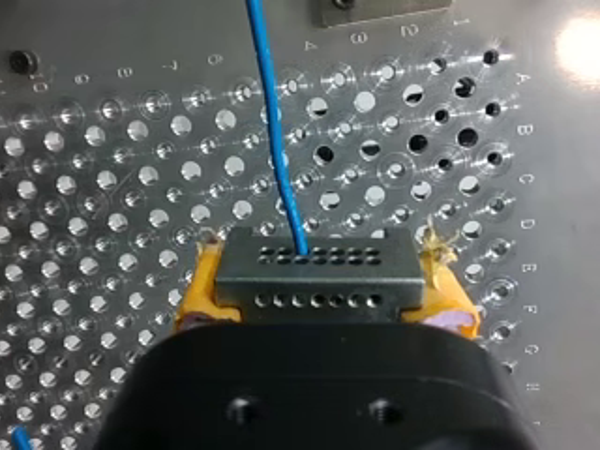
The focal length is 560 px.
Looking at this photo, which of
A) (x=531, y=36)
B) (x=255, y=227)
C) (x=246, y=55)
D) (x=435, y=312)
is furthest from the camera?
(x=255, y=227)

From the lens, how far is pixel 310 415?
0.238ft

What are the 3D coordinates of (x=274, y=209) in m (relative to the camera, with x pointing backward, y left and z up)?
(-0.277, 0.012, 0.008)

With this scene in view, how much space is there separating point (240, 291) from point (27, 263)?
230mm

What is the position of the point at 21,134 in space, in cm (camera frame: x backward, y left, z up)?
(-28.7, 13.7, 4.5)

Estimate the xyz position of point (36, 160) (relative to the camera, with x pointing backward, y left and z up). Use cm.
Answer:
(-29.1, 13.2, 3.2)

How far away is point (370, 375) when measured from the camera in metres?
0.079

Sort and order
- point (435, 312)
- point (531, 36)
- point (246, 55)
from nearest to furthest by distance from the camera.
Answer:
point (435, 312), point (531, 36), point (246, 55)

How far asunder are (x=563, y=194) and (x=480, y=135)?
0.047 metres

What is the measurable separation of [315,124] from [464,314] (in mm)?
167

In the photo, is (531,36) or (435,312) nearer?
(435,312)

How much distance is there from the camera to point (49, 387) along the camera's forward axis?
1.048 ft

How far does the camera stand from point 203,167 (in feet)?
0.915

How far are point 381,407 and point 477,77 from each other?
0.205 metres

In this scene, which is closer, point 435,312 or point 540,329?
point 435,312

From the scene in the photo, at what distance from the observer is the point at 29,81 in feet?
0.913

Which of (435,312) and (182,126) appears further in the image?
(182,126)

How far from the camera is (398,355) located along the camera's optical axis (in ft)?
0.272

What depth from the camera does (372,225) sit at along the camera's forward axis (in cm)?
27.3

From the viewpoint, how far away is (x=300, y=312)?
118 mm

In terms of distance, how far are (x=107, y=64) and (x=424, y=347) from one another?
23.7cm

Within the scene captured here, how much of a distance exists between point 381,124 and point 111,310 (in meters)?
0.169

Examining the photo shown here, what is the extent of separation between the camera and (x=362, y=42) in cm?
25.1
